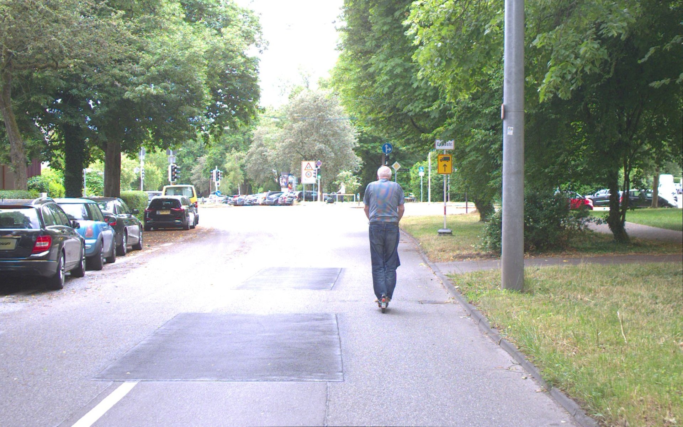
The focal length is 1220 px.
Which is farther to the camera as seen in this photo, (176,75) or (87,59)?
(176,75)

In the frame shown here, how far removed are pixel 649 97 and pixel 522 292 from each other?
12.4m

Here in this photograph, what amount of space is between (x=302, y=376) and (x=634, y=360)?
274cm

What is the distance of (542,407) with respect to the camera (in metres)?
8.84

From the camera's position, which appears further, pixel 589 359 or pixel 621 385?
pixel 589 359

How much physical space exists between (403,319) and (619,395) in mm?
7071

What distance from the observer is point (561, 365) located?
962cm

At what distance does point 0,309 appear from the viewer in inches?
635

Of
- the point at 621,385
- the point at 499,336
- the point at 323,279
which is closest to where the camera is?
the point at 621,385

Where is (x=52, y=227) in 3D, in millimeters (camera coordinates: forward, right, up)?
(18606, -4381, -276)

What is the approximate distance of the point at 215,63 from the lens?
3692cm

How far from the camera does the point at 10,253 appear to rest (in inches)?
726

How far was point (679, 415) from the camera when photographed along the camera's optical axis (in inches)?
302

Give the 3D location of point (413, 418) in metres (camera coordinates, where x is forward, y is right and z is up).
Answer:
(8.32, 0.51, -1.42)

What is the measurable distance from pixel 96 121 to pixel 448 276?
18274mm

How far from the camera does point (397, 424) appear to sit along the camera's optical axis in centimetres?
812

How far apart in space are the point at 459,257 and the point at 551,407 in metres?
19.4

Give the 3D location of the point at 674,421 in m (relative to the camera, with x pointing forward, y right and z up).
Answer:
(7.49, 2.06, -1.30)

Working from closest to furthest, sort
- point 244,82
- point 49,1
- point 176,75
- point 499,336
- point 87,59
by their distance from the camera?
1. point 499,336
2. point 49,1
3. point 87,59
4. point 176,75
5. point 244,82

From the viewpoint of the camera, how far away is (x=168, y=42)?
3733 centimetres

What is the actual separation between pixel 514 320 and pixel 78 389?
542 centimetres

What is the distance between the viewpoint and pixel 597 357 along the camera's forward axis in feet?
33.5

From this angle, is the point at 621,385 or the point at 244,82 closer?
the point at 621,385
